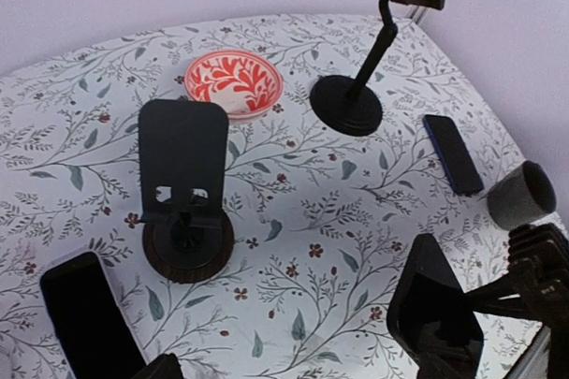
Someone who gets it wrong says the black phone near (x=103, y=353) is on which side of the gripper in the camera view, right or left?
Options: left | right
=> right
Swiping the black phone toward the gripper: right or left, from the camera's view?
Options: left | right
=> right
